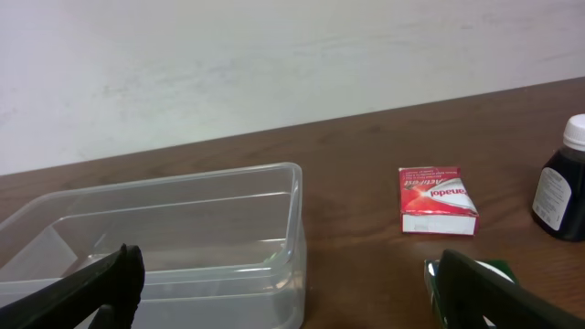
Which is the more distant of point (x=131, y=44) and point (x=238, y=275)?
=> point (x=131, y=44)
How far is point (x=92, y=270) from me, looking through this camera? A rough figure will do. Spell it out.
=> seventy-four millimetres
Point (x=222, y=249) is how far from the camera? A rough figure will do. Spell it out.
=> three hundred forty-six millimetres
